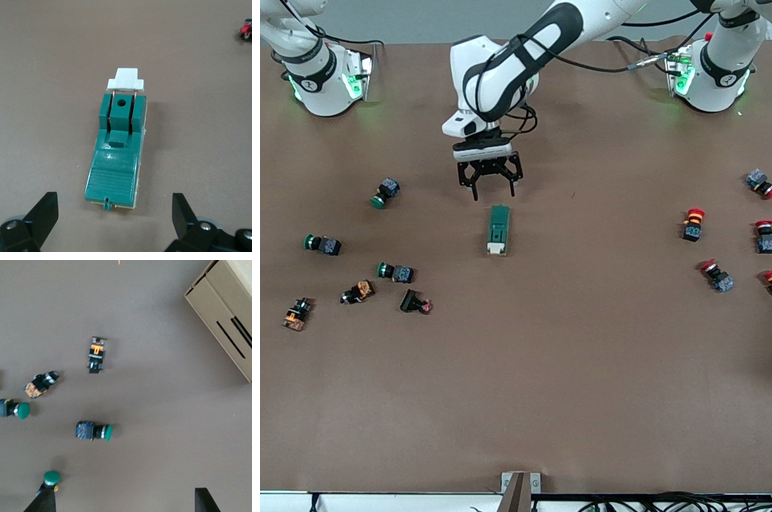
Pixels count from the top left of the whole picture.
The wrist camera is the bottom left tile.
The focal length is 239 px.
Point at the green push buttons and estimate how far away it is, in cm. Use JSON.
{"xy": [93, 431], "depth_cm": 54.9}
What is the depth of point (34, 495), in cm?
62.3
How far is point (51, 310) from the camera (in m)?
0.501
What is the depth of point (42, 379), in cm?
51.6
